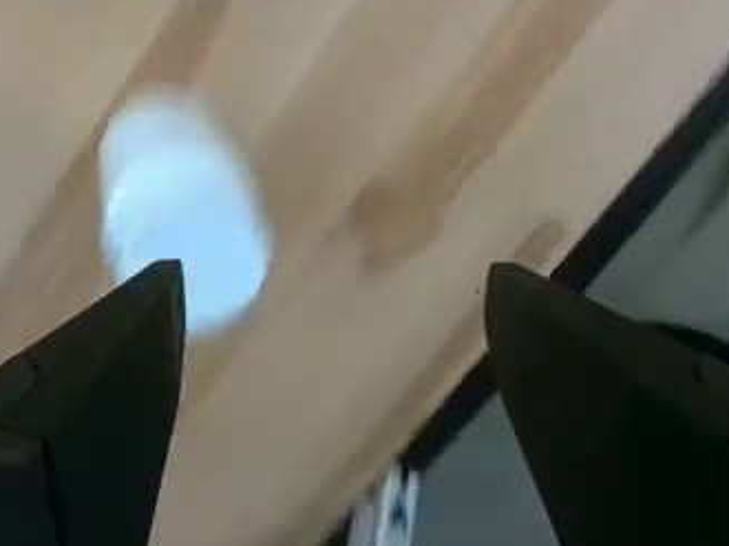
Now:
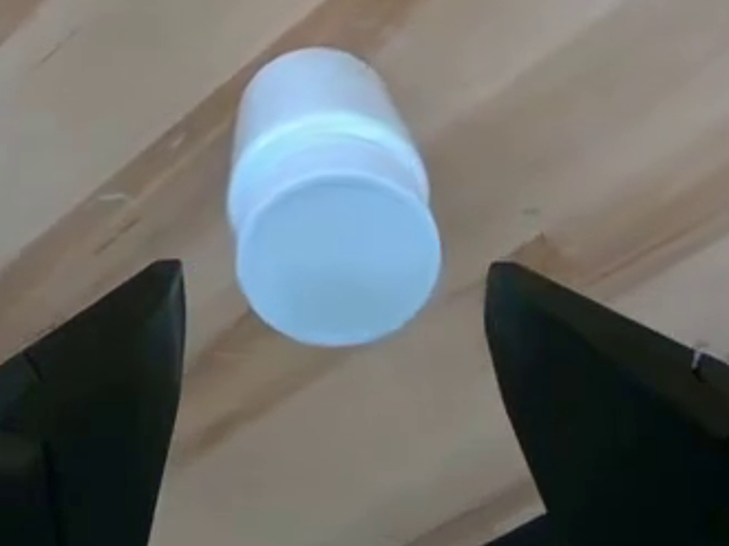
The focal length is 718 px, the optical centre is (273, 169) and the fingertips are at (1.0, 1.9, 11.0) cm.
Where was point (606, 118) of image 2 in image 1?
[387, 77]
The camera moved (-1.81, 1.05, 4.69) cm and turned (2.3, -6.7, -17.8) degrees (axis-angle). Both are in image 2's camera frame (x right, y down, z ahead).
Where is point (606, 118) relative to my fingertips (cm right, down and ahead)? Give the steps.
Same point in image 1: (387, 77)
Lens distortion: small
With the camera's turn undone = (387, 77) rotated by (-2.3, 6.7, 17.8) degrees = (492, 157)
Shift in x = 492 - 606 = -114 px
Pixels from centre = 492 - 273 = 219 px
Depth = (focal length * move right - pixels from centre * move ahead) / shift = (718 * (-1.81) - 219 * 4.69) / (-114) = (-1299.58 - 1027.11) / (-114) = -2326.69 / (-114) = 20.4 cm
Right of the camera = (x - centre x) * depth / focal length = (606 - 273) * 20.4 / 718 = 9.5 cm
Down from the camera = (y - centre y) * depth / focal length = (118 - 169) * 20.4 / 718 = -1.4 cm
Offset = (right, down, depth) - fingertips = (9.5, -1.4, 20.4) - (1.0, 1.9, 11.0) = (8.5, -3.3, 9.4) cm
Between the fingers? no
